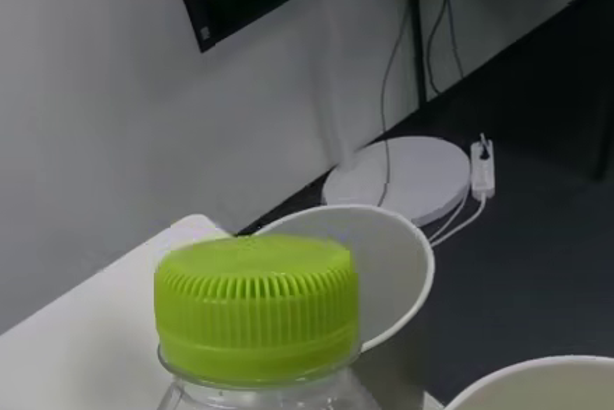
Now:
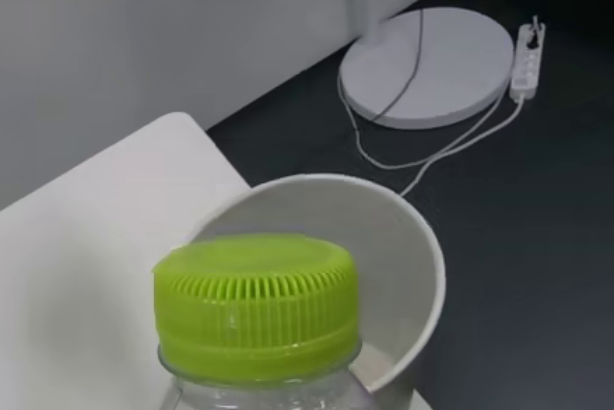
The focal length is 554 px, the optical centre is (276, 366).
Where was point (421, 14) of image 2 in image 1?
[386, 144]
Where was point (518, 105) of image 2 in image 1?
[481, 203]
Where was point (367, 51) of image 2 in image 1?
[343, 175]
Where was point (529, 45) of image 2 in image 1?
[481, 157]
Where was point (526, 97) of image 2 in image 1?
[487, 196]
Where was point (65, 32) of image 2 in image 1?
[86, 177]
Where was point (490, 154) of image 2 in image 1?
[464, 245]
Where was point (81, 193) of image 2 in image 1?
[115, 283]
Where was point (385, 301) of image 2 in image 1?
[388, 312]
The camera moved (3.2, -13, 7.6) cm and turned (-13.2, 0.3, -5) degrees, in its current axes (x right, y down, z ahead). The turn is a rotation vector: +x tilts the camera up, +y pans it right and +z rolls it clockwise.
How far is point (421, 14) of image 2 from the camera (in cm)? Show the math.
In image 1: (386, 144)
Lens distortion: too large to triangulate
Depth ≈ 202.1 cm
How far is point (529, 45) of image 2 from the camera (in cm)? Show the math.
In image 1: (481, 157)
Lens distortion: too large to triangulate
Depth ≈ 180.8 cm
